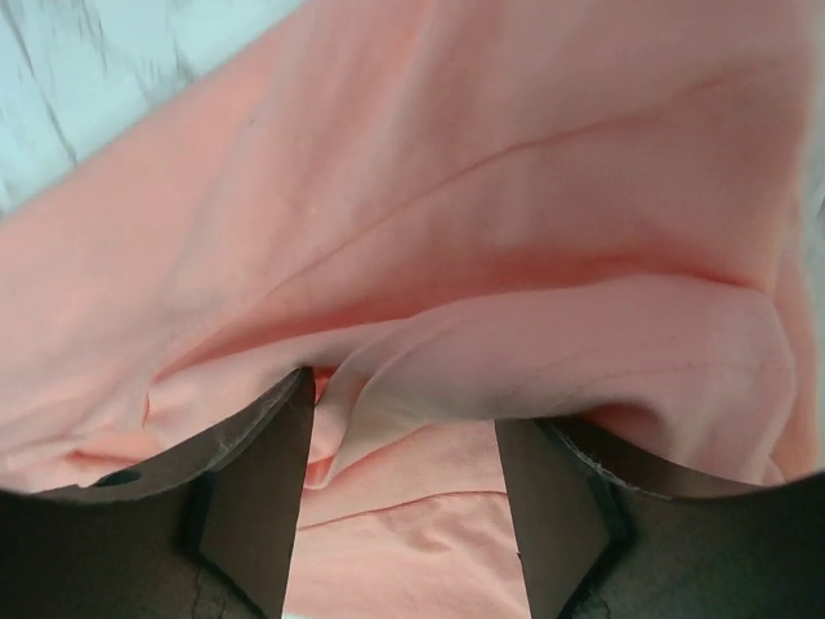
For this frame, decide whether the end effector is aligned with the pink cloth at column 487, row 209 to within 0.03 metres. Return a boolean.
Answer: False
How far from the camera would you say the pink cloth is?
Answer: 0.133 metres.
